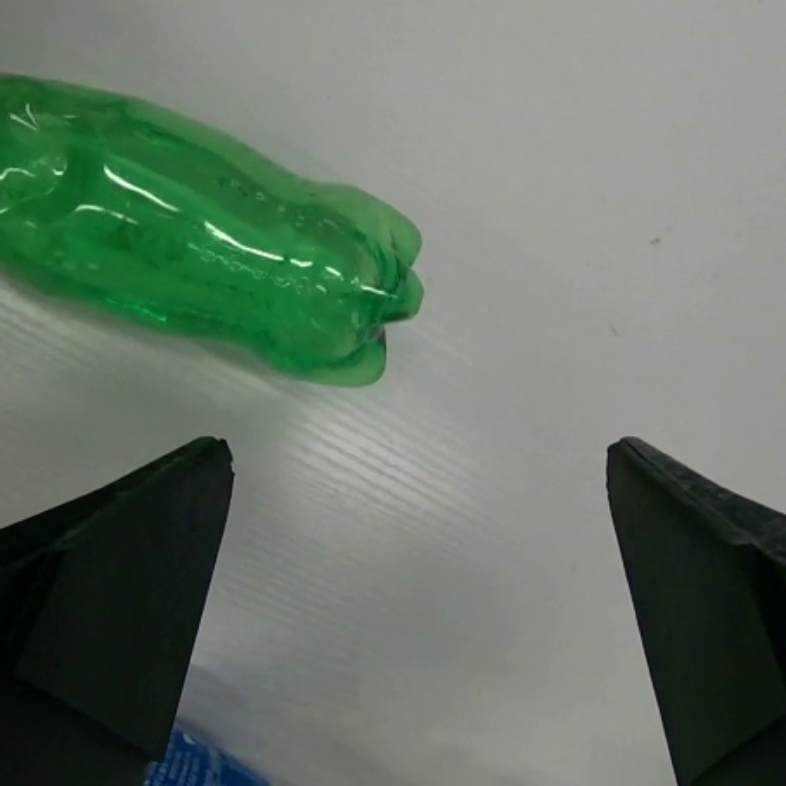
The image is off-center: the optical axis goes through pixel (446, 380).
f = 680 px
With the camera at the origin and axes x right, y down, z forward, what are the coordinates of the bottle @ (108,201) in mm?
-85, -45, 169
Vector, fingertips to the blue label, camera axes x right, y down, z forward, mm.
-69, 91, 43
